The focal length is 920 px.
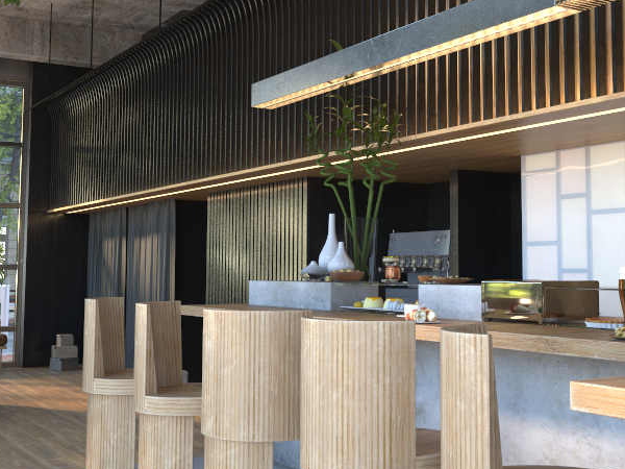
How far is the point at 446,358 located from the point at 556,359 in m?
1.37

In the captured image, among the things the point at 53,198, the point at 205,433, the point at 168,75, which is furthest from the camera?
the point at 53,198

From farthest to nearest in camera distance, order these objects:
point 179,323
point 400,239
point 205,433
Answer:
1. point 400,239
2. point 179,323
3. point 205,433

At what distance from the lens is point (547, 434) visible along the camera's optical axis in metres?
3.58

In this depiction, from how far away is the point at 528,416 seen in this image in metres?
3.67

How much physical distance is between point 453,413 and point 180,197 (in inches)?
309

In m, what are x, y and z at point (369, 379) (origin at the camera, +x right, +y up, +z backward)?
(0.17, -0.43, -2.79)

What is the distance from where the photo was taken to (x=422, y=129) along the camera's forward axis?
538 cm

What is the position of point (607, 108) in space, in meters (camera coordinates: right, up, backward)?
(1.40, 0.59, -4.27)

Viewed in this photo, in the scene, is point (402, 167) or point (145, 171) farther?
point (145, 171)

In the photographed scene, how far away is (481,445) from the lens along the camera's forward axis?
7.19 ft

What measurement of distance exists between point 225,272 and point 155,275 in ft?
5.50

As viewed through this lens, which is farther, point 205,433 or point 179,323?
point 179,323

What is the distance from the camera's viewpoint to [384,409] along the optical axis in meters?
2.78

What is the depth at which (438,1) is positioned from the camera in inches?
206

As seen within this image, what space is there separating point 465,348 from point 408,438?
635 millimetres

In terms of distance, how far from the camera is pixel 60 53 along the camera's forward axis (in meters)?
12.1

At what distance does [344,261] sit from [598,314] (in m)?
2.04

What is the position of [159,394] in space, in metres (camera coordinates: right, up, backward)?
(-0.68, -0.71, -4.24)

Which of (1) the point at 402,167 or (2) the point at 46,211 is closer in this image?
(1) the point at 402,167

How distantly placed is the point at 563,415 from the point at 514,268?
373 centimetres

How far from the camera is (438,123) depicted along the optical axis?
17.1 feet

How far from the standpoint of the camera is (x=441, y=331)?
2.38m
